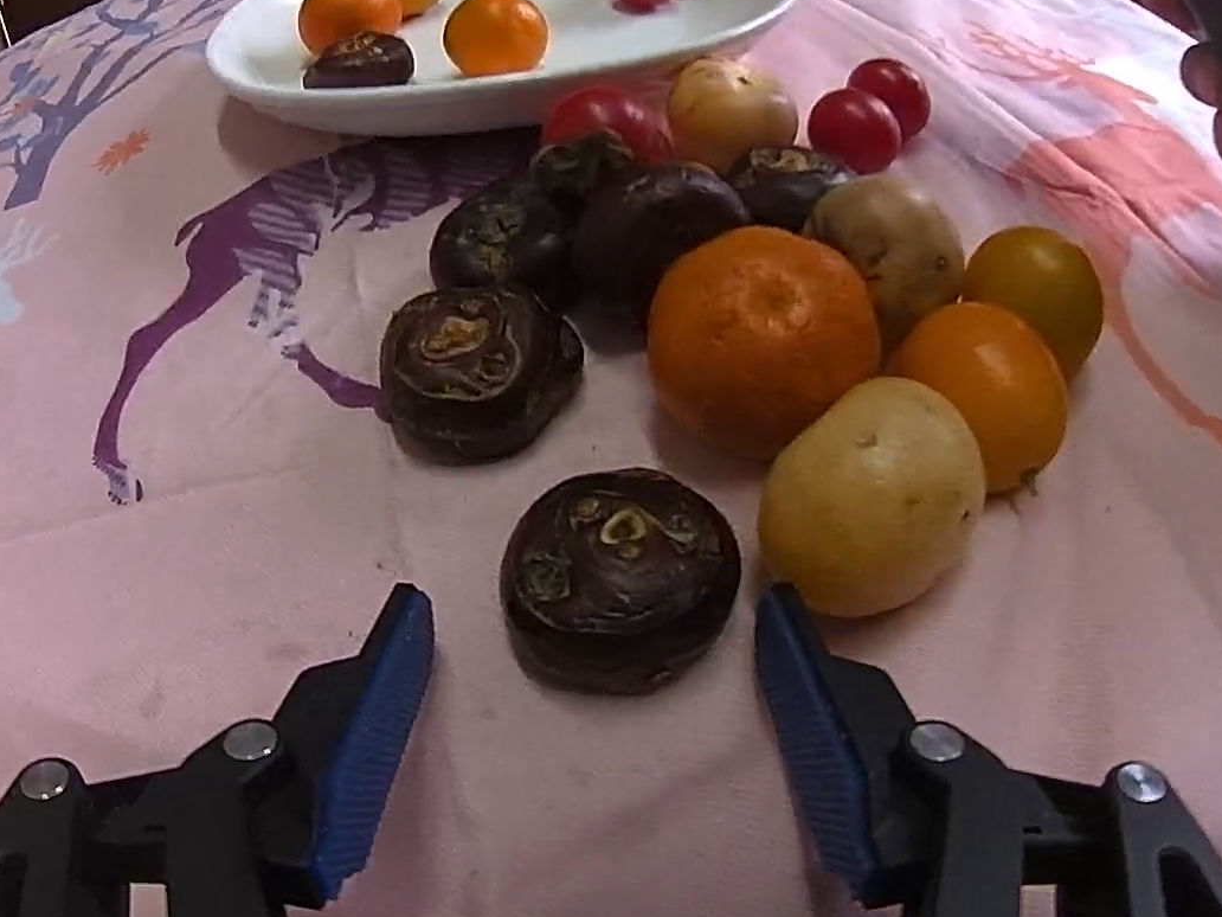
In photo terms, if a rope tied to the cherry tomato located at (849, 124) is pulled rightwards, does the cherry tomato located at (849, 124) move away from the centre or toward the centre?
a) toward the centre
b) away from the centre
b
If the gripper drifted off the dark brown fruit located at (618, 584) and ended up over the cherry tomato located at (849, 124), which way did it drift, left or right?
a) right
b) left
a
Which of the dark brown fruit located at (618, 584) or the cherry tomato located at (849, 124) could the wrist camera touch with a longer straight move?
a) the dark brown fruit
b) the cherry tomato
b
